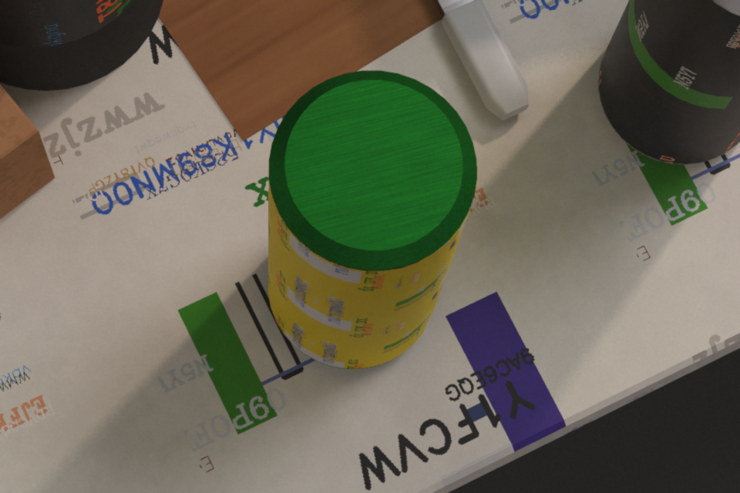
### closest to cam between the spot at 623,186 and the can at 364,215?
can at 364,215

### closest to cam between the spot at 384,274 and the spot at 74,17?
spot at 384,274

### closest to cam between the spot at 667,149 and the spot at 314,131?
spot at 314,131

